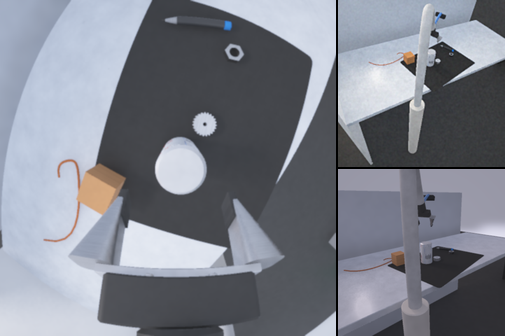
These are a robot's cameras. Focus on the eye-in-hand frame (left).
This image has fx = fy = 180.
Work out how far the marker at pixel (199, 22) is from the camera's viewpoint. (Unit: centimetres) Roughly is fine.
Roughly 27 cm from the viewpoint.
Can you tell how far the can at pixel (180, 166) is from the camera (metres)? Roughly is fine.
0.23 m from the camera.
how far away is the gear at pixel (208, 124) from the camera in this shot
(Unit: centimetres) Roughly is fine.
Maybe 32 cm.
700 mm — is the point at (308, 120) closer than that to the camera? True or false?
true
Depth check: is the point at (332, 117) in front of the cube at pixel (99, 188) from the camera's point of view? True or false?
false
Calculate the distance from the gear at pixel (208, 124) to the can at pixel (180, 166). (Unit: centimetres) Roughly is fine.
About 13 cm, straight-line.
